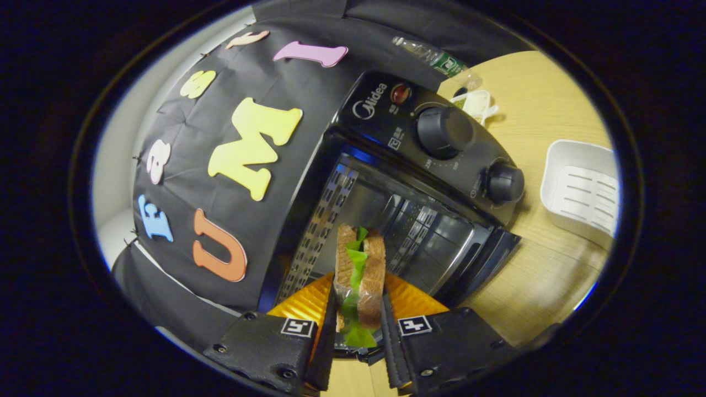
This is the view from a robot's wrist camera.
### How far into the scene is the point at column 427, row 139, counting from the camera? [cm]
Approximately 8.7 cm.

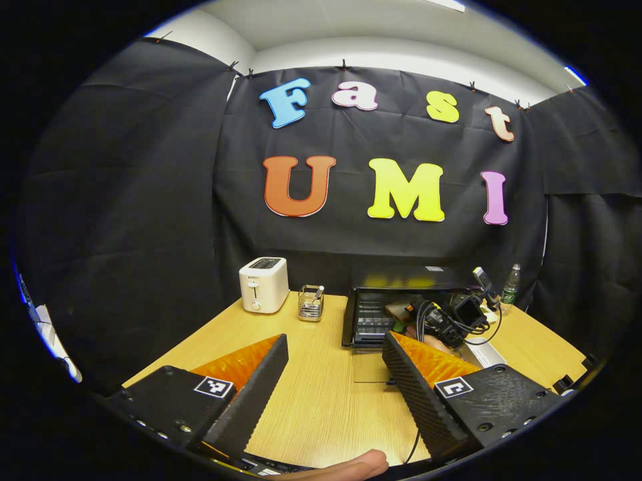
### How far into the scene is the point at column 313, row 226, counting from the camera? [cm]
Approximately 84.2 cm.

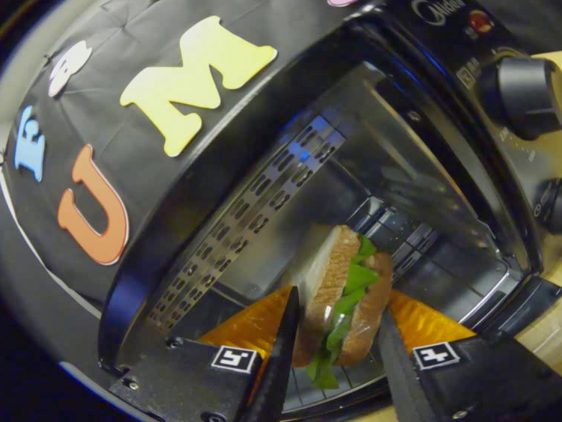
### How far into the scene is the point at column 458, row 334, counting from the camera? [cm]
Approximately 6.3 cm.

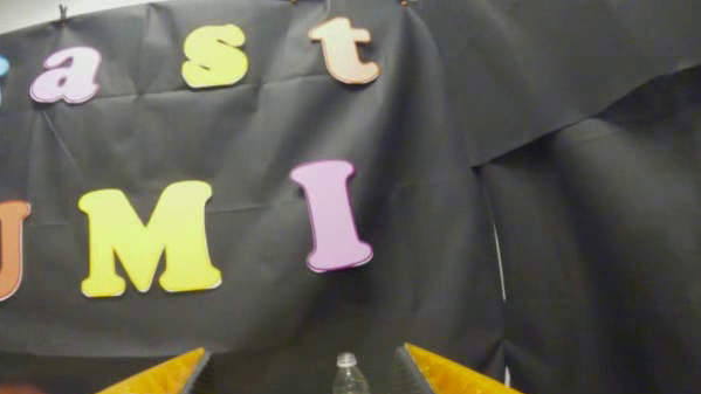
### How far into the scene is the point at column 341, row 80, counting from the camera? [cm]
Approximately 106.4 cm.

